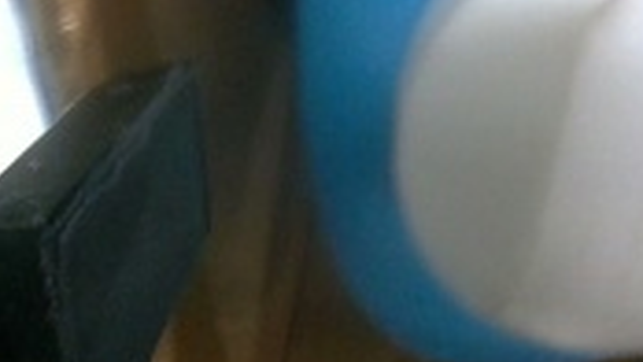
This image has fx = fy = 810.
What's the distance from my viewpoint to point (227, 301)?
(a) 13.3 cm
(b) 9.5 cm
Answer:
a
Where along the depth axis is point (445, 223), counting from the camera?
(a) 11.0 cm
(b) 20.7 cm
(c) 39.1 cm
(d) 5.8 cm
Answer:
d
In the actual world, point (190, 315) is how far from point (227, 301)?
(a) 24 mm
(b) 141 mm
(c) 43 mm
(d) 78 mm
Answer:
a
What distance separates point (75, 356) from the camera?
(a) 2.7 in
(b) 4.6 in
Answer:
a
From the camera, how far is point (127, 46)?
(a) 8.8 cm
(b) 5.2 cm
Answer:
a
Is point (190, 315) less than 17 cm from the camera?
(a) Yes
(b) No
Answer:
a
